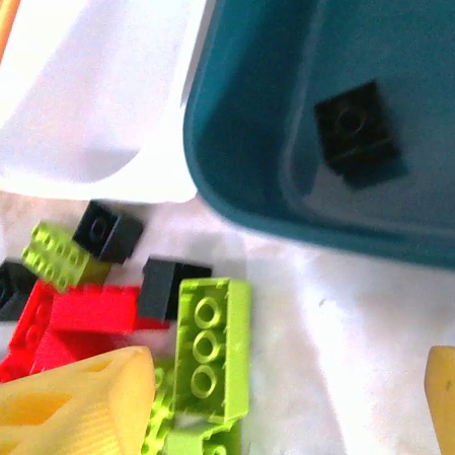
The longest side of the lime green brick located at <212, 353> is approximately 6.4 centimeters.
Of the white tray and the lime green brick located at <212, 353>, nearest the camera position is the lime green brick.
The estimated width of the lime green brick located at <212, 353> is 3.6 centimeters.
